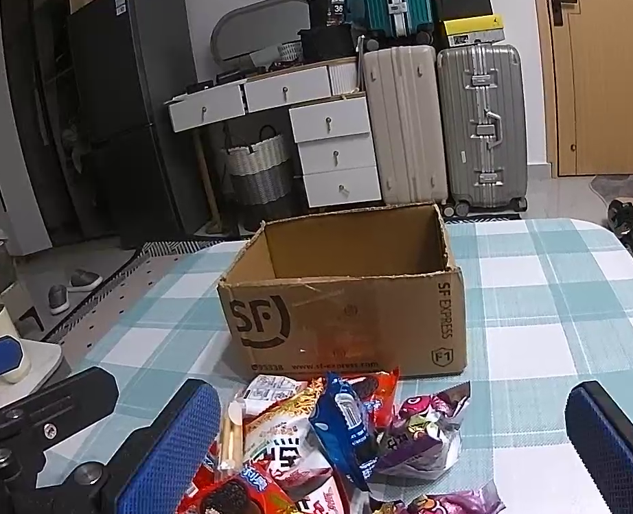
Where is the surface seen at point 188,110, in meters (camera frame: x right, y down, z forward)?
(-0.723, -0.788, 2.140)

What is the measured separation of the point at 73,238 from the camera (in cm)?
297.1

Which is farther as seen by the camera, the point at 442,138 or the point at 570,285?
the point at 442,138

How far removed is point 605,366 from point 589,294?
0.127 m

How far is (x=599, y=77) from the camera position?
1.915 metres

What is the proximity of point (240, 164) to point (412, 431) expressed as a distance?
216.0 cm

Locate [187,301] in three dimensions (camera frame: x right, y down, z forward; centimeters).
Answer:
(-18.8, 6.2, 58.5)

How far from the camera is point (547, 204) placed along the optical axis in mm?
1913

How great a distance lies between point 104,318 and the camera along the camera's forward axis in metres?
1.731

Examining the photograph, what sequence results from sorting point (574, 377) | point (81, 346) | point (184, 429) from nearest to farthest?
point (184, 429)
point (574, 377)
point (81, 346)

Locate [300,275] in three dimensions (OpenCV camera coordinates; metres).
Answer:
(-0.020, 0.023, 0.524)

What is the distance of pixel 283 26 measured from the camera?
7.301 ft

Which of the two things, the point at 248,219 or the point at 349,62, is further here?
the point at 248,219

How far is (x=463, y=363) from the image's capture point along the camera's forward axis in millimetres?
351

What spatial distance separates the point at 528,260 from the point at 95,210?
2976 millimetres

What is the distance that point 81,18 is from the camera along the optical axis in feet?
6.648

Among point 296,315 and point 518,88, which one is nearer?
point 296,315

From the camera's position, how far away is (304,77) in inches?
76.39

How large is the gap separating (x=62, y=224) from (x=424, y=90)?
2825 millimetres

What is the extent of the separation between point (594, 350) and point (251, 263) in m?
0.369

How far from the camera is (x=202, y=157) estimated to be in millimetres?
2421

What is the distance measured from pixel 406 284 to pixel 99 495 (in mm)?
284

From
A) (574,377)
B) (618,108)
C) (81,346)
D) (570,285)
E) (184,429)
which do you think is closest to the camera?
(184,429)
